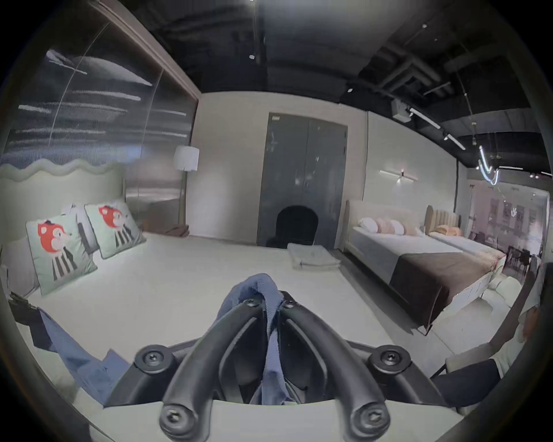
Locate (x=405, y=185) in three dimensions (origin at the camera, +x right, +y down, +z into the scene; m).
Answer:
(2.730, -0.783, 2.722)

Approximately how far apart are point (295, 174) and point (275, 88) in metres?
1.654

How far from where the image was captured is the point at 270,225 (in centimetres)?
285.8

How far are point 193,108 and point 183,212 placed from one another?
193.8cm

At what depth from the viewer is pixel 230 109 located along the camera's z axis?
241.1 cm

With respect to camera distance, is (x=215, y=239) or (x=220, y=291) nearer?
(x=220, y=291)

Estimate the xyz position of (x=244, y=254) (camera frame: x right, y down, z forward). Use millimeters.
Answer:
(-219, 220, 1074)

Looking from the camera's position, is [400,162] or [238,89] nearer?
[238,89]

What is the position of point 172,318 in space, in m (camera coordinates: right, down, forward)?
(-0.361, 0.334, 0.428)

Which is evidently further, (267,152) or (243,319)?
(267,152)

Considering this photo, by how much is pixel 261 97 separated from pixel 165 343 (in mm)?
3308

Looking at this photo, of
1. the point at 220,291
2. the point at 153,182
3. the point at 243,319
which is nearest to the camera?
the point at 243,319

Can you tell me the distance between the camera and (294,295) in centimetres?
68.0

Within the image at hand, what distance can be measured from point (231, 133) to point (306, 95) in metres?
1.525

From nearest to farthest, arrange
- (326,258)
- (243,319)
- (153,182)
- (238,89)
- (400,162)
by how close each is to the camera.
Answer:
(243,319) < (326,258) < (153,182) < (238,89) < (400,162)

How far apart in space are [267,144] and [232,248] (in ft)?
6.792

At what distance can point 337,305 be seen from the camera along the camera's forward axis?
0.621 metres

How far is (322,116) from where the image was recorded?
97.51 inches

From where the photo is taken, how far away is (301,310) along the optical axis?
0.270 ft

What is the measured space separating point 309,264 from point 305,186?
2014mm

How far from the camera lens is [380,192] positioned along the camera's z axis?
275.9cm

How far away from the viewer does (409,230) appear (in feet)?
7.574

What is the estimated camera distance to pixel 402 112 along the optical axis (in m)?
2.251
